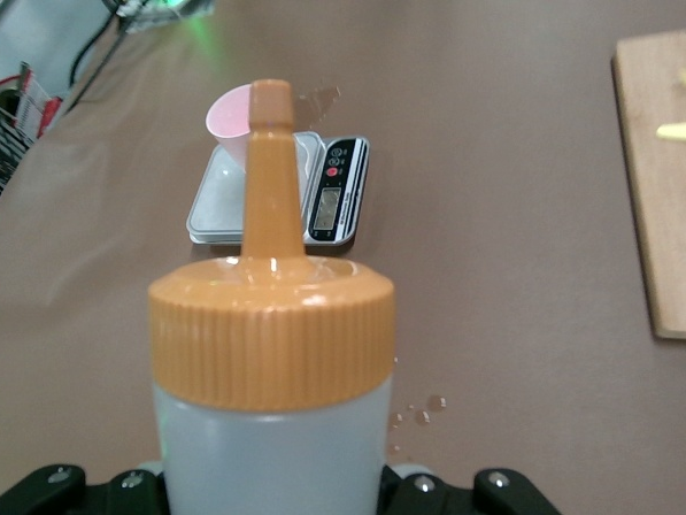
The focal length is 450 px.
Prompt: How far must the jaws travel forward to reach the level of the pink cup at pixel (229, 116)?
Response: Approximately 0.311 m.

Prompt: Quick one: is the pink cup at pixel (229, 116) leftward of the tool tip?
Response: Yep.

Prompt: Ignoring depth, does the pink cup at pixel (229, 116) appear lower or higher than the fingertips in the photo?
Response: Higher.

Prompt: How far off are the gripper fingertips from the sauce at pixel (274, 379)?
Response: Approximately 0.084 m.

